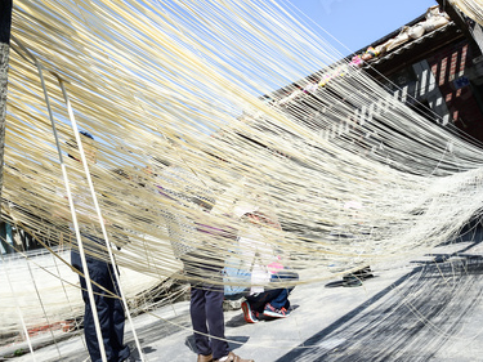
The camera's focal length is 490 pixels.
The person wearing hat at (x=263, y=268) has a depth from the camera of 425.0 centimeters.
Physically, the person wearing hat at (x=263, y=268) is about 100.0 centimeters in length.
